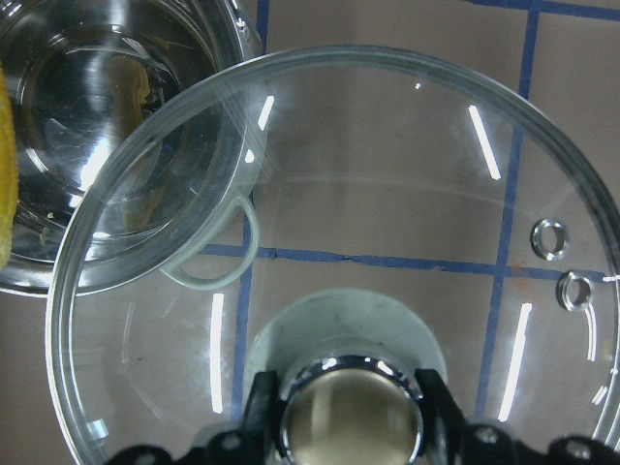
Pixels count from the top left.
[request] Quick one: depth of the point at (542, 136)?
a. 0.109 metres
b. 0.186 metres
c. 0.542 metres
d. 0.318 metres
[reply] b
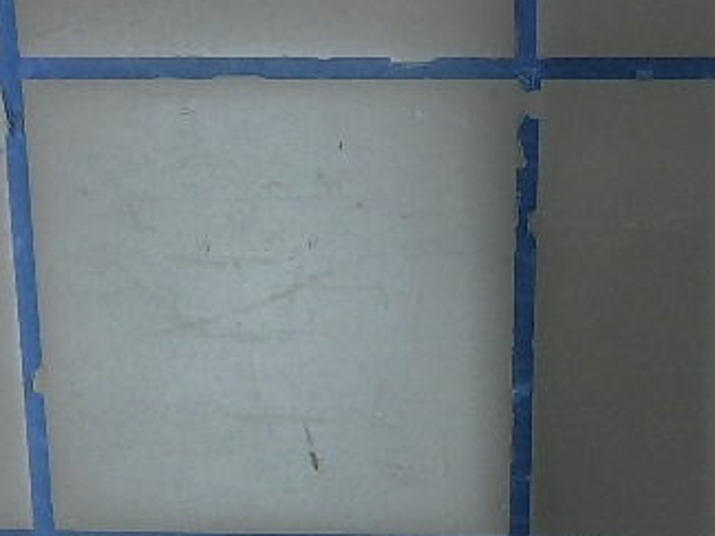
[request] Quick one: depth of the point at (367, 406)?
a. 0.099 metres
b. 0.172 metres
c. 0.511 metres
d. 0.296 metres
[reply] c
